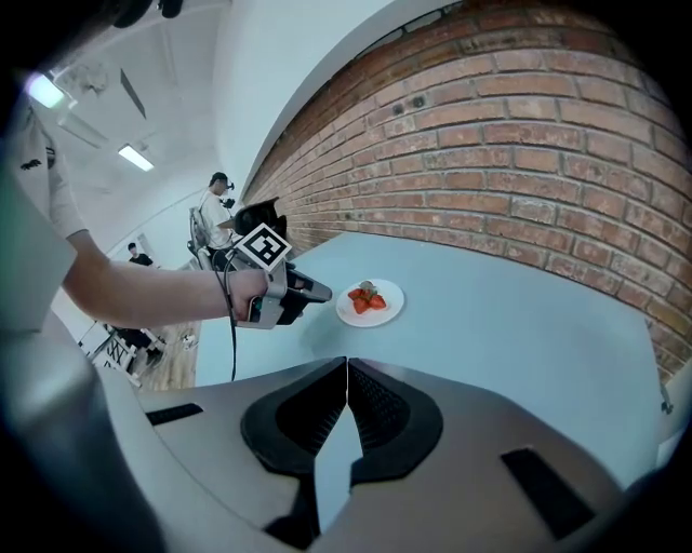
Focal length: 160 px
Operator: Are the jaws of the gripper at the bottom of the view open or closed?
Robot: The gripper is closed, with its jaw tips touching.
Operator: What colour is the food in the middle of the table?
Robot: Mostly red
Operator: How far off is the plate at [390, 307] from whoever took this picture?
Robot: 328 millimetres
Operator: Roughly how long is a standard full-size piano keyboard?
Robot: About 1.2 metres
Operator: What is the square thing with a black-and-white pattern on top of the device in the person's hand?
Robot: It is a printed visual marker, like the ones cameras use for tracking.
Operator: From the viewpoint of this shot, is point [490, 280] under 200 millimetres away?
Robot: no
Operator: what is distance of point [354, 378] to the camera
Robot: 94 millimetres
